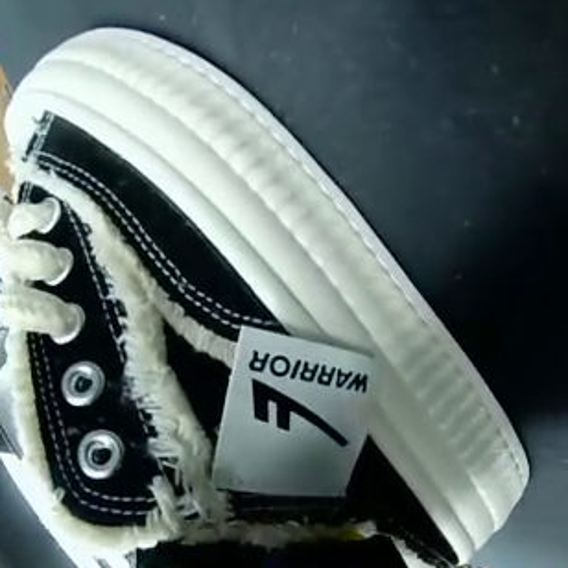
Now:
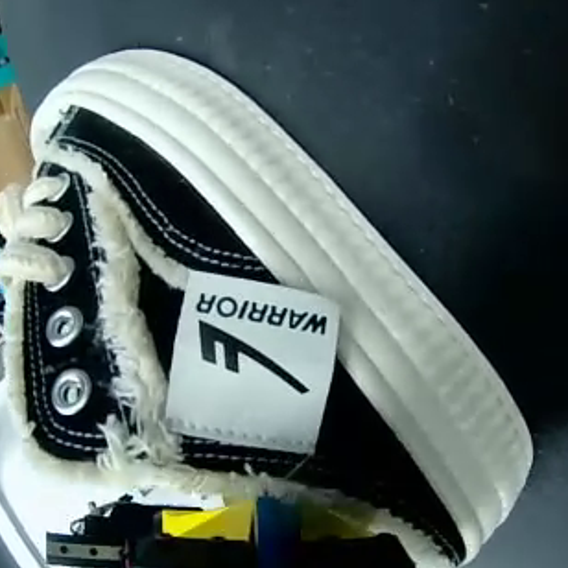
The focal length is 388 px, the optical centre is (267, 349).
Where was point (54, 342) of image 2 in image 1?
[73, 400]
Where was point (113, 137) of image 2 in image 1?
[101, 160]
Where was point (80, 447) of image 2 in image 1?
[118, 512]
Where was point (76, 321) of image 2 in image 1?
[97, 378]
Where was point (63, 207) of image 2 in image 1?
[58, 242]
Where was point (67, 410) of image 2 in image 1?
[98, 474]
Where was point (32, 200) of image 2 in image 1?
[18, 232]
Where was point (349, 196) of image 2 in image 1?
[376, 226]
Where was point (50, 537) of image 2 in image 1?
hidden
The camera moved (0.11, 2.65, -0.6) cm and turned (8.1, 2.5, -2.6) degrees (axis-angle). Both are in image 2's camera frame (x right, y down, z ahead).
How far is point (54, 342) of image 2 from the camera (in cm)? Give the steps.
Match in image 1: (73, 400)
Lens distortion: too large to triangulate
Depth by eye ≈ 9.2 cm
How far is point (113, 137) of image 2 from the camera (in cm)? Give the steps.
Match in image 1: (101, 160)
Lens distortion: too large to triangulate
Depth by eye ≈ 10.2 cm
